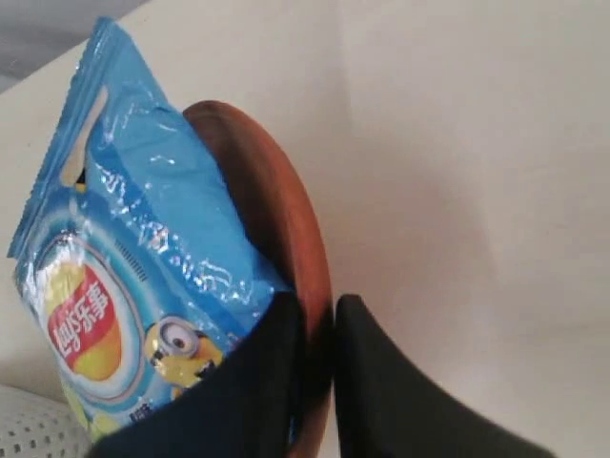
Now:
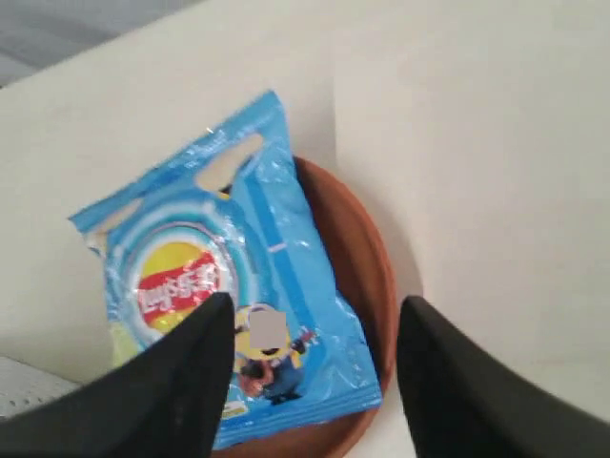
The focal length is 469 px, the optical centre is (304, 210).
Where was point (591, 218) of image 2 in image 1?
[603, 170]
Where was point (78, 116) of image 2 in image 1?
[52, 125]
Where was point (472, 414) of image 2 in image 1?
on the gripper
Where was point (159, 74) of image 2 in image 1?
hidden
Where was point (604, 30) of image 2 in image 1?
out of view
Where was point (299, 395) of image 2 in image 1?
hidden
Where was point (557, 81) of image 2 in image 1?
[549, 17]
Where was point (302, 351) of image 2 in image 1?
hidden
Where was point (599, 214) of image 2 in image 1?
out of view
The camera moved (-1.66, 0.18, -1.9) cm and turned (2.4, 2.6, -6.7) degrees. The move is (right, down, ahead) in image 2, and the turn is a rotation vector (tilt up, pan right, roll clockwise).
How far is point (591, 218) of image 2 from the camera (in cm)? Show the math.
Match in image 1: (603, 170)
Lens distortion: small
Without the rotation = (603, 170) rotated by (-2.4, -2.6, 6.7) degrees = (575, 223)
Shift in x = 575 − 591 = -16 px
Pixels from centre = 575 − 304 = 271 px
Depth = (focal length × move right − pixels from centre × move ahead) / shift = (469 × (-1.66) − 271 × (-1.9)) / (-16) = (-778.54 − (-514.9)) / (-16) = -263.64 / (-16) = 16.5 cm
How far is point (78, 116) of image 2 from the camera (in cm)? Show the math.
Match in image 1: (52, 125)
Lens distortion: small
Without the rotation = (52, 125) rotated by (-2.4, -2.6, 6.7) degrees = (37, 113)
Shift in x = 37 − 78 = -41 px
Pixels from centre = 37 − 304 = -267 px
Depth = (focal length × move right − pixels from centre × move ahead) / shift = (469 × (-1.66) − (-267) × (-1.9)) / (-41) = (-778.54 − 507.3) / (-41) = -1285.84 / (-41) = 31.4 cm
